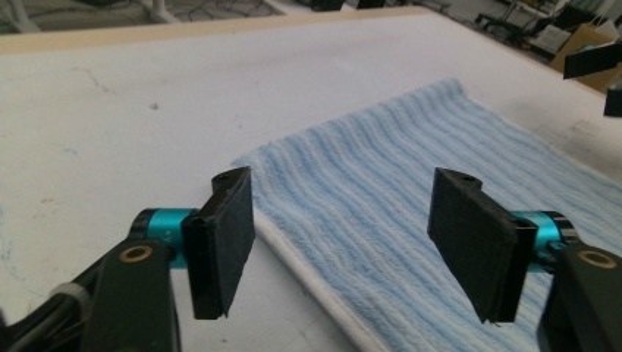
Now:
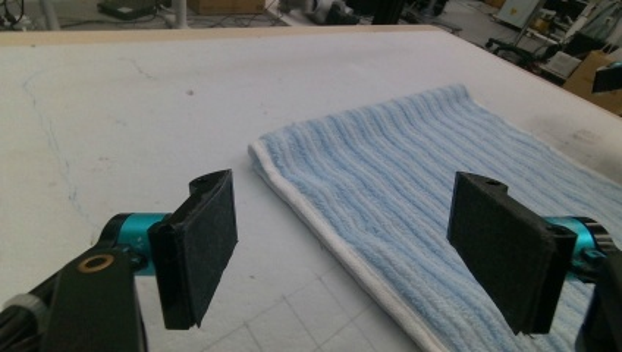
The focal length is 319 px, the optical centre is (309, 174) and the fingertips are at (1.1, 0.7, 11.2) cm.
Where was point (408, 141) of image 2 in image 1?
[399, 151]
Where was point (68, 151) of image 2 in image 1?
[3, 195]
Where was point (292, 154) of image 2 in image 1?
[269, 181]
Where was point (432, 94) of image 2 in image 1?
[423, 93]
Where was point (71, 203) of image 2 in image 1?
[3, 264]
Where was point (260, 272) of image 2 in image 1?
[235, 333]
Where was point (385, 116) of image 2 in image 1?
[373, 124]
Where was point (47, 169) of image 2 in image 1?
out of view
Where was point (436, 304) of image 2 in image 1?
out of view
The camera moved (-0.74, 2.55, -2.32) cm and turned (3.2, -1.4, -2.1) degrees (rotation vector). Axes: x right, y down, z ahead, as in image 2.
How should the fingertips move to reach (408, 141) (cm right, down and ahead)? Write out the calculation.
Match in image 1: (399, 151)
Lens distortion: small
With the camera's turn undone = (399, 151) rotated by (-3.2, 1.4, 2.1) degrees = (408, 172)
Disparity in y = 172 - 141 = 31 px
Pixels from centre = 172 - 174 = -2 px
Depth = (focal length * move down - pixels from centre * move ahead) / disparity = (319 * 2.55 - (-2) * (-2.32)) / 31 = (813.45 - 4.64) / 31 = 808.81 / 31 = 26.1 cm
Right of the camera = (x - centre x) * depth / focal length = (408 - 309) * 26.1 / 319 = 8.1 cm
Down from the camera = (y - centre y) * depth / focal length = (141 - 174) * 26.1 / 319 = -2.7 cm
From the fingertips = (right, down, depth) - fingertips = (8.1, -2.7, 26.1) - (1.1, 0.7, 11.2) = (7.0, -3.4, 14.9) cm
Between the fingers? no
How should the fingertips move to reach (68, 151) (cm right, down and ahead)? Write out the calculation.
Match in image 1: (3, 195)
Lens distortion: small
With the camera's turn undone = (3, 195) rotated by (-3.2, 1.4, 2.1) degrees = (16, 201)
Disparity in x = 16 - 68 = -52 px
Pixels from centre = 16 - 309 = -293 px
Depth = (focal length * move right - pixels from centre * move ahead) / disparity = (319 * (-0.74) - (-293) * (-2.32)) / (-52) = (-236.06 - 679.76) / (-52) = -915.82 / (-52) = 17.6 cm
Right of the camera ~ -13.5 cm
Down from the camera ~ -1.3 cm
From the fingertips = (right, down, depth) - fingertips = (-13.5, -1.3, 17.6) - (1.1, 0.7, 11.2) = (-14.6, -2.0, 6.4) cm
Between the fingers? no
